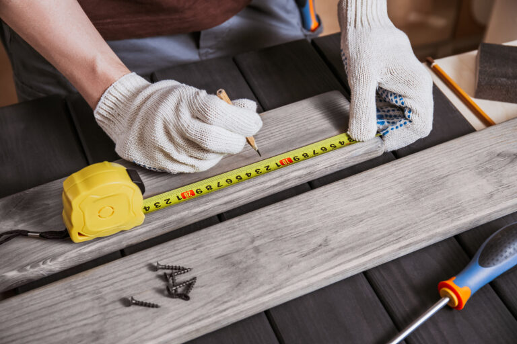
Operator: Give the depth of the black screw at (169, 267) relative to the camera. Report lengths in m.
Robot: Looks like 0.625m.
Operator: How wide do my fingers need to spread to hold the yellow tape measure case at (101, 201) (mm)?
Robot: It measures about 64mm.
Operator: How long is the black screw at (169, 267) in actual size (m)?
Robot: Looks like 0.031m.
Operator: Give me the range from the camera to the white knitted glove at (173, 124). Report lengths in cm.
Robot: Approximately 66.5cm.
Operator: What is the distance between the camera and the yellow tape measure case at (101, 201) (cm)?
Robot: Close to 61.6cm.
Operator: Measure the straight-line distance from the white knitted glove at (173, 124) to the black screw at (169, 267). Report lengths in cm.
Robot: ~13.6cm
